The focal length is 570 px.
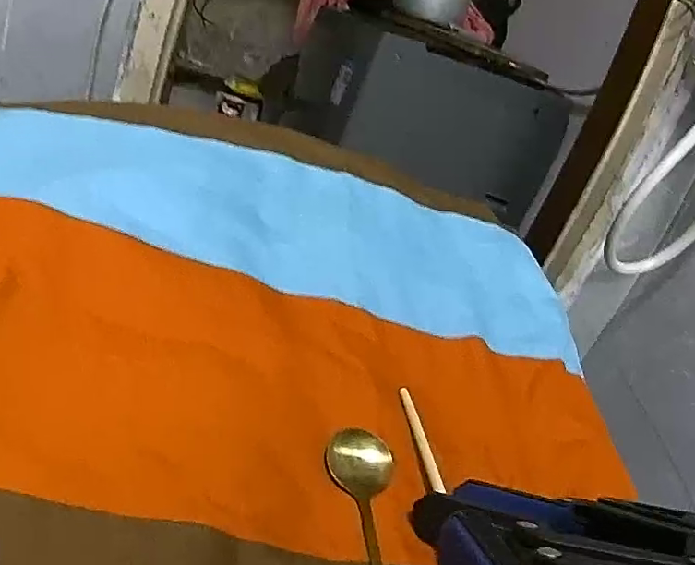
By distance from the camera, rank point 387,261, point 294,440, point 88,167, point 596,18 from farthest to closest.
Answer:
point 596,18 > point 387,261 > point 88,167 > point 294,440

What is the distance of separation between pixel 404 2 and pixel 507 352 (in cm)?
121.1

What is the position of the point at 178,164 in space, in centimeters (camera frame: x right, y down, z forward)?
(-10.4, -7.7, 34.6)

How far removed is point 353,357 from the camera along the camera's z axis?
0.27 m

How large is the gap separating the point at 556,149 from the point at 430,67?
368 millimetres

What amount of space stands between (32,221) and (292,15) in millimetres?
1800

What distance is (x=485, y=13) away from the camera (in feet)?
5.16

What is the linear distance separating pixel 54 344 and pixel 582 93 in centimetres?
125.9

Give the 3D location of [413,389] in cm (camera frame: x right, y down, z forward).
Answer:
(3.3, 5.1, 27.2)

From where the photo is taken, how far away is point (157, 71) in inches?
26.10

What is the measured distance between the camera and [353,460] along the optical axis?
20.9 centimetres

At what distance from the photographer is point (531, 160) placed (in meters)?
1.22

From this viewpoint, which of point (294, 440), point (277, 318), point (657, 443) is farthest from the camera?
point (657, 443)

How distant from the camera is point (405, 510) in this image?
205 mm

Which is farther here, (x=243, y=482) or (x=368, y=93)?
(x=368, y=93)

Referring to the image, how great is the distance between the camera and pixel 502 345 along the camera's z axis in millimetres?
346

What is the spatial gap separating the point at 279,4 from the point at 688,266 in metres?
1.53

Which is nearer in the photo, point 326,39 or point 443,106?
point 443,106

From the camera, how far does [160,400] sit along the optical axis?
196 mm

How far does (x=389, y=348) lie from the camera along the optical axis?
0.29 meters

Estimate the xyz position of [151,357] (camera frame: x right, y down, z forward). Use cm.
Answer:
(-7.6, 2.9, 21.1)

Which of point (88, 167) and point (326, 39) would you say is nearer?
point (88, 167)

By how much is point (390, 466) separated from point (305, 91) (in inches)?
51.19
